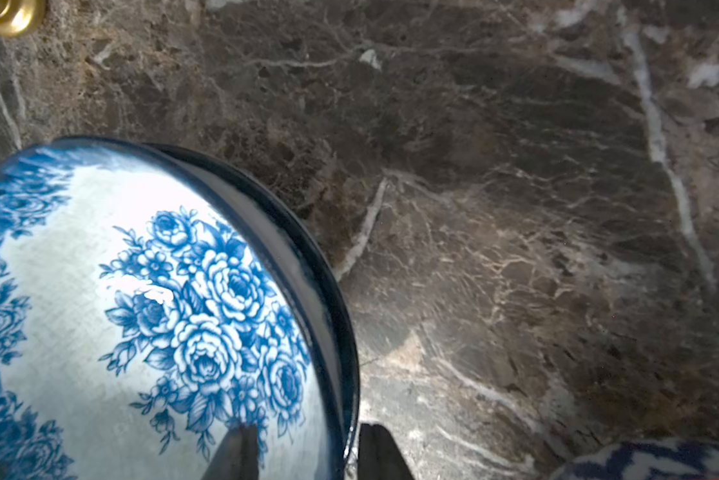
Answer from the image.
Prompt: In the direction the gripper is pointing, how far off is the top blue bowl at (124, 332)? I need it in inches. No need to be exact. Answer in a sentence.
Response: Along the gripper's pointing direction, the top blue bowl at (124, 332) lies ahead of the fingertips by 2in.

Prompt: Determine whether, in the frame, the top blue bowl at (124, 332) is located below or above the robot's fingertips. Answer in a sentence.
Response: The top blue bowl at (124, 332) appears above the robot's fingertips in the frame.

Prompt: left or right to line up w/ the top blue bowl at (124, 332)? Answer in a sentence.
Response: To grasp the top blue bowl at (124, 332), the jaws have to slide left.

